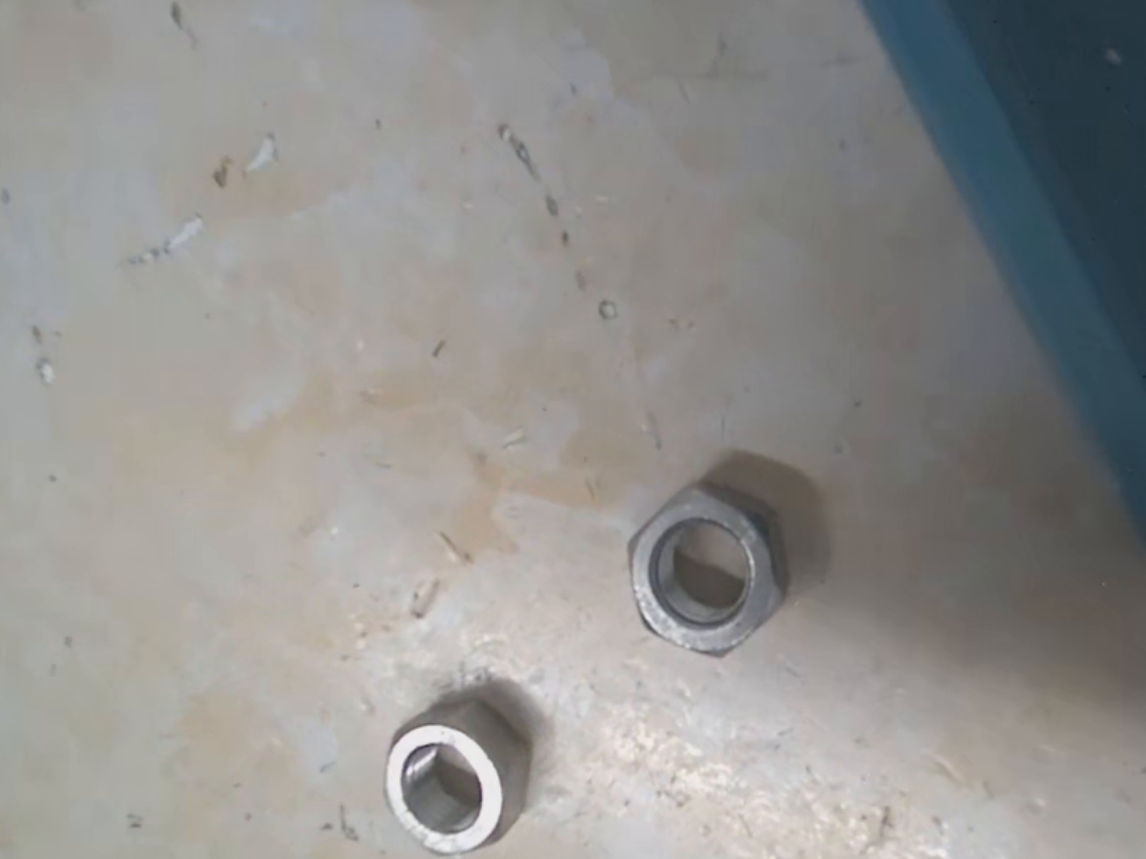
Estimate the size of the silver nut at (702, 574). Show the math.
Physical size: about 2.7 cm
Edges: (649, 628), (768, 509)
Apparent size = sqrt((768 - 649)^2 + (628 - 509)^2) = 168 px
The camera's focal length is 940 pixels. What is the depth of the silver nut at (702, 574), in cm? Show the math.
Distance = focal length * physical size / apparent size = 940 * 2.7 / 168 = 15.1 cm
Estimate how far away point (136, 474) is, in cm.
19.2
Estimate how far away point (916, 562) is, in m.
0.15
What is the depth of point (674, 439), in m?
0.16
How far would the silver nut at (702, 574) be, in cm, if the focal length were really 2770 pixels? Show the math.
Distance = focal length * physical size / apparent size = 2770 * 2.7 / 168 = 44.5 cm
